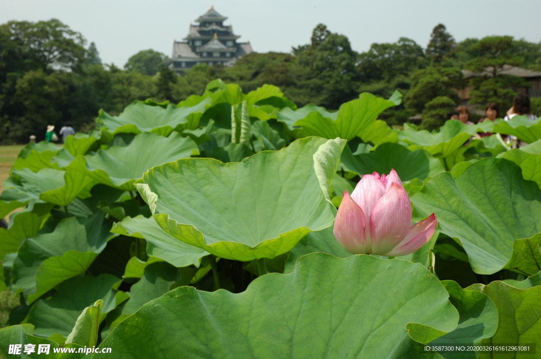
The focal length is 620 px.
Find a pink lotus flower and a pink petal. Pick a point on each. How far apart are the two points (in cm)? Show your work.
Pink lotus flower: at (381, 219), depth ≈ 89.3 cm
Pink petal: at (390, 220), depth ≈ 89.2 cm
Gap in the image plane ≈ 1.3 cm
Depth gap = 89.3 - 89.2 = 0.1 cm
Straight-line distance = sqrt(gap in the image plane^2 + depth gap^2) = sqrt(1.3^2 + 0.1^2) = 1.3 cm
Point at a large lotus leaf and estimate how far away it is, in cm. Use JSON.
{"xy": [296, 315], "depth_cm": 86.8}
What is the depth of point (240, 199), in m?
1.058
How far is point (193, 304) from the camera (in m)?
0.867
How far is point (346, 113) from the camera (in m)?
1.338
